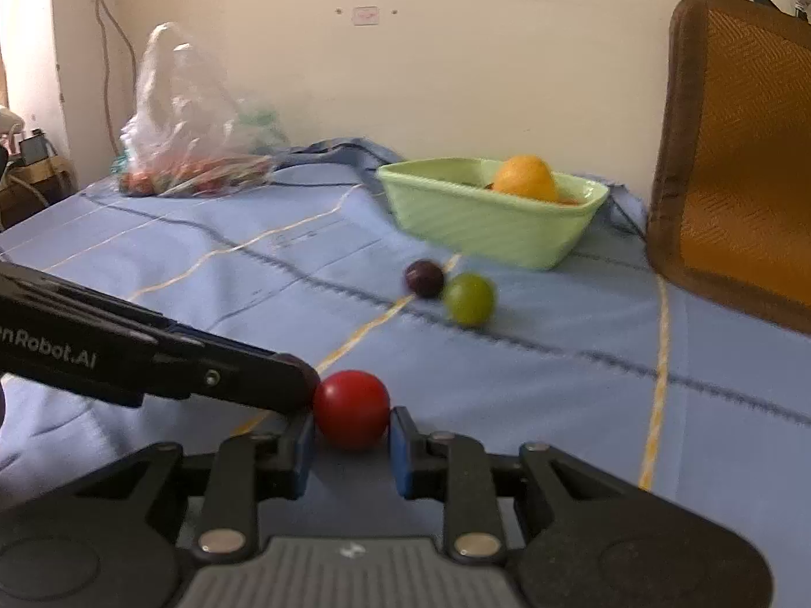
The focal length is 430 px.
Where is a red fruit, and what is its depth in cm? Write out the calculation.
Location: (351, 402)
Edge pixels: (351, 370), (351, 449)
Size in the image = 449 - 370 = 79 px
Physical size ≈ 2.6 cm
Depth = focal length · physical size / size in the image = 430 · 2.6 / 79 = 14.2 cm
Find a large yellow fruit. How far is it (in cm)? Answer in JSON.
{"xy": [525, 174], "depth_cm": 33.3}
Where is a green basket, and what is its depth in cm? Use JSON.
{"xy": [441, 203], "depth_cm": 29.5}
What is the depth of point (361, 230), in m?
0.36
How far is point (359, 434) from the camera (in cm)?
13.3
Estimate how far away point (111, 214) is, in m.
0.47
